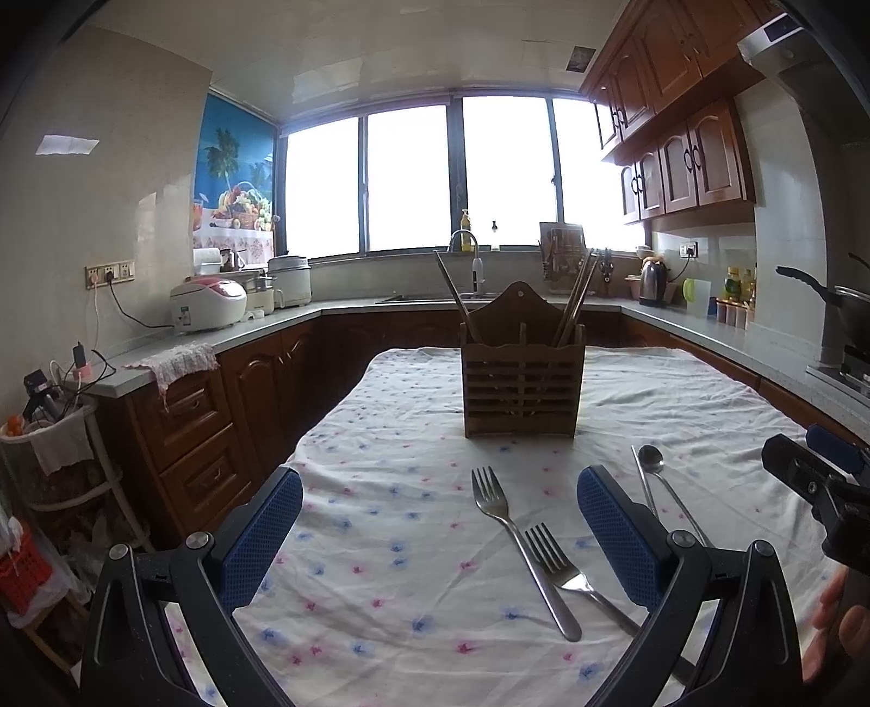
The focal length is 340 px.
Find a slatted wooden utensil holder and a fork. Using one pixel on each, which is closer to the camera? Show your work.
Slatted wooden utensil holder: at (521, 384), depth ≈ 37.1 cm
Fork: at (490, 499), depth ≈ 27.8 cm
Compare the depths: 27.8 < 37.1
Answer: fork
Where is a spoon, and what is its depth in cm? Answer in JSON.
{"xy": [651, 462], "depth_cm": 29.4}
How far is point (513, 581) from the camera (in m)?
0.190
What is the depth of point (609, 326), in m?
1.334
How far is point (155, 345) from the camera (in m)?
0.872
